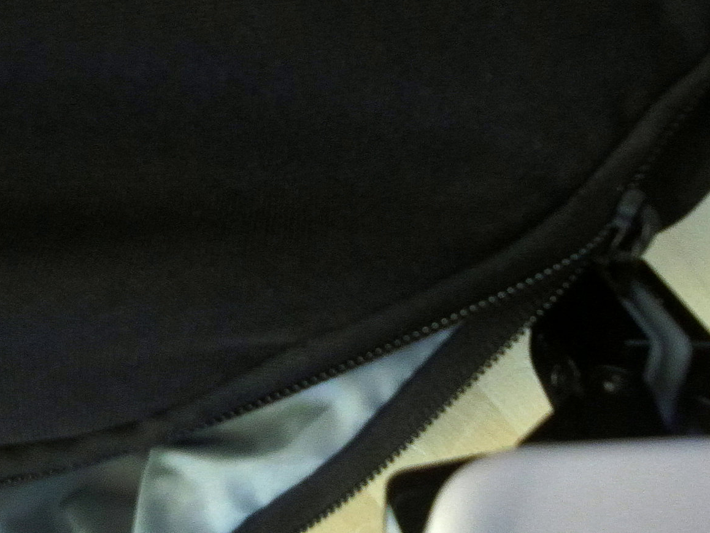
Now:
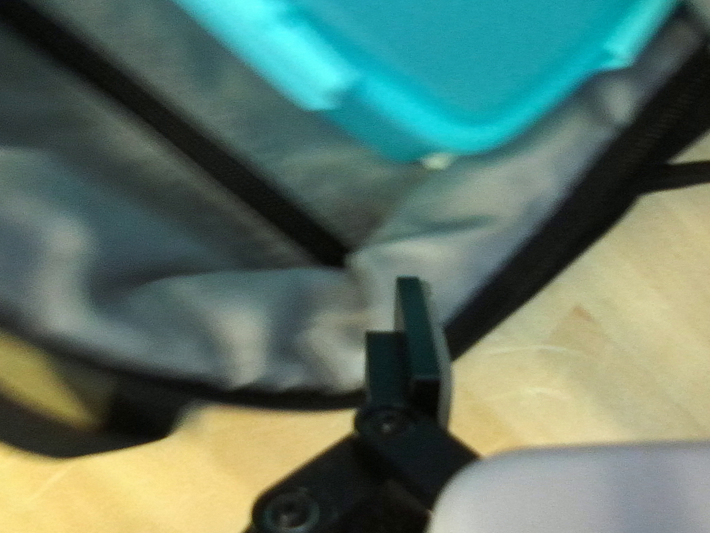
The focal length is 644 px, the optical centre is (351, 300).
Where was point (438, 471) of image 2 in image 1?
on the gripper
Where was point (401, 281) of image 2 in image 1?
moved
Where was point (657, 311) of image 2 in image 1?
hidden
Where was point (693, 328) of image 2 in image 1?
hidden
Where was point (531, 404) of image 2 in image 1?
hidden
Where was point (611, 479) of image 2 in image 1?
on the gripper
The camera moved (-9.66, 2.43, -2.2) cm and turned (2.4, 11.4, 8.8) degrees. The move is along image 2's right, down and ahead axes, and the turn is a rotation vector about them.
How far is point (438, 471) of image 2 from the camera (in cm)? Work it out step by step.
Same point in image 1: it moves with the camera, so can't triangulate
Depth by eye ≈ 9.4 cm
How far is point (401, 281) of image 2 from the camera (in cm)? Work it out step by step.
Same point in image 1: it moved, so can't triangulate
Depth by eye ≈ 13.8 cm
